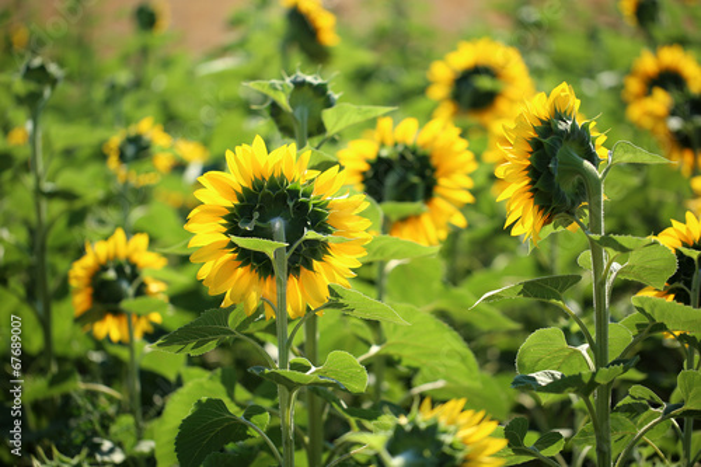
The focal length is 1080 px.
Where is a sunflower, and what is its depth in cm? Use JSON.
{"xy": [254, 218], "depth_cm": 95.5}
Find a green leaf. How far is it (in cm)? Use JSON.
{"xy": [320, 376], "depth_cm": 97.1}
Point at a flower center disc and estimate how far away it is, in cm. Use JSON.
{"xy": [285, 209], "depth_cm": 96.9}
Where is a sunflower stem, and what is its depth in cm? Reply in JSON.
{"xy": [41, 237], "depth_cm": 160.4}
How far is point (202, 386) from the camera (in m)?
1.170
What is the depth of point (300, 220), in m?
0.974
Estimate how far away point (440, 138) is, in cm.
133.5
